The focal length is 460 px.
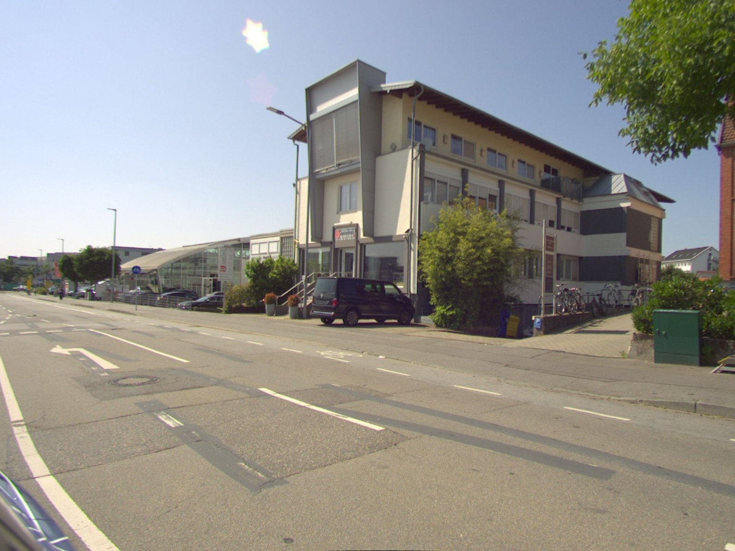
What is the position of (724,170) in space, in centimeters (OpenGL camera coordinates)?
(1993, 570, -2483)

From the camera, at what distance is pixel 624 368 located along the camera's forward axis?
9.61m

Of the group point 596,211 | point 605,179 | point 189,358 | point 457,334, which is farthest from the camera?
point 605,179

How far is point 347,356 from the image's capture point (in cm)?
1273

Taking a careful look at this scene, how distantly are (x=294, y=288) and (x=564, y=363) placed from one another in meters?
21.7

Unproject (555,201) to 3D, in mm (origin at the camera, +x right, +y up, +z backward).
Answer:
(12781, 4887, -30699)

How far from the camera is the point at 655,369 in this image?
9.05 m

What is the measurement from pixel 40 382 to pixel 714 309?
1333 centimetres

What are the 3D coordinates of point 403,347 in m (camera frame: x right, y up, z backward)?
(1.11, -2.14, -14.06)

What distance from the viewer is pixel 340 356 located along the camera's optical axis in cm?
1280

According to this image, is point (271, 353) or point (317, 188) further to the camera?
point (317, 188)

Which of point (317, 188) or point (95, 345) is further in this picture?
point (317, 188)

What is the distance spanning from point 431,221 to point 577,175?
20.2 meters

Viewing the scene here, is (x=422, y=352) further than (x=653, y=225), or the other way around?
(x=653, y=225)

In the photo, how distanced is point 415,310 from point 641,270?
20123 millimetres

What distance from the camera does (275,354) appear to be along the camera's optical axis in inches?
505

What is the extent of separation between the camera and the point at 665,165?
875cm

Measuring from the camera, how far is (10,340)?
1594 centimetres

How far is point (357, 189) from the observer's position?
1000 inches

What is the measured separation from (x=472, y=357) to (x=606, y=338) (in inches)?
219

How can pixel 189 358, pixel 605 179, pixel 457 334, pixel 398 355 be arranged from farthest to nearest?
pixel 605 179, pixel 457 334, pixel 398 355, pixel 189 358

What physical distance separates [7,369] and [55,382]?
2341 millimetres

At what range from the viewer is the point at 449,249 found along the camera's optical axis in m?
20.3
